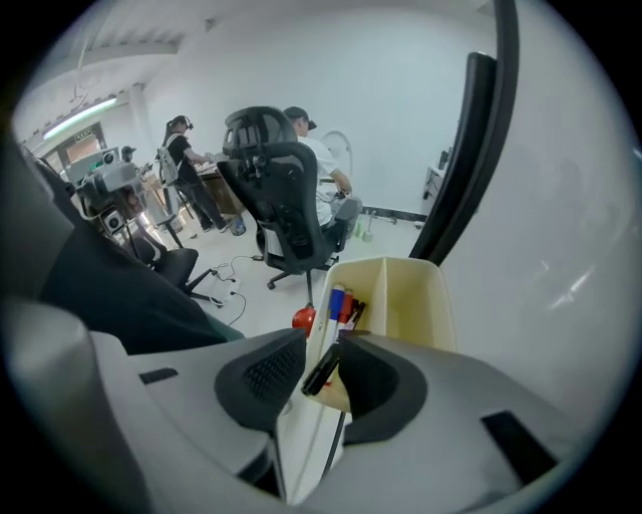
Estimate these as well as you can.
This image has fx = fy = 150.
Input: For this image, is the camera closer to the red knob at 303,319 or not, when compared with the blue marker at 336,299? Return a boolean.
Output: True
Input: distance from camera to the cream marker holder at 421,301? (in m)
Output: 0.127 m or so.
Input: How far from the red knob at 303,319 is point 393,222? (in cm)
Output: ~189.2 cm
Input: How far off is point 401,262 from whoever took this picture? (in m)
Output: The camera is 0.125 m from point 401,262.
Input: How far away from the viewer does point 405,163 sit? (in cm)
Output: It's 128.6 cm away.
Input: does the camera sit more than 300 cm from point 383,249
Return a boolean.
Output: False
